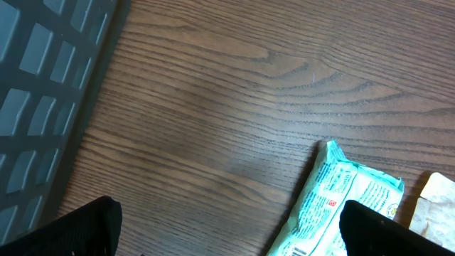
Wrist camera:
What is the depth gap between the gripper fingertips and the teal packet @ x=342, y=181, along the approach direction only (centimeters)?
~7.5 cm.

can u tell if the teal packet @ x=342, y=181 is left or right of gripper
Right.

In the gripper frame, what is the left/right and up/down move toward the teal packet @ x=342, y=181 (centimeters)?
9.1 cm to the right, 4.6 cm down.

